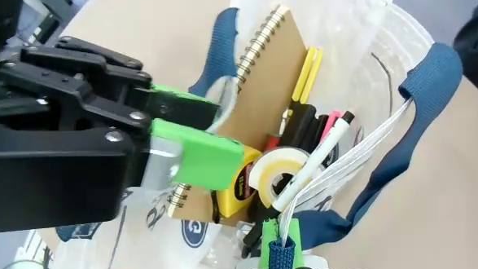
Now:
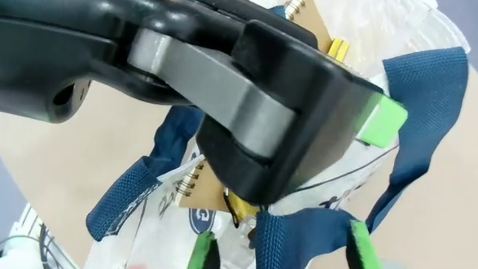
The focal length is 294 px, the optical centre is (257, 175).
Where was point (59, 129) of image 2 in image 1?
hidden
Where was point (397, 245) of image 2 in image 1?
[390, 245]
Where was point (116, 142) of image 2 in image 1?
hidden
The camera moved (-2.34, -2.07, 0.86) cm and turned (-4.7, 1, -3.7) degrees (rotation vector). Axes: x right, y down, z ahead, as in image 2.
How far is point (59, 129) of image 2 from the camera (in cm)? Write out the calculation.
Match in image 1: hidden, so can't triangulate
Estimated depth ≈ 34.6 cm
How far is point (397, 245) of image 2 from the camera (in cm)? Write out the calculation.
Match in image 1: (390, 245)
Lens distortion: too large to triangulate
Estimated depth ≈ 35.4 cm
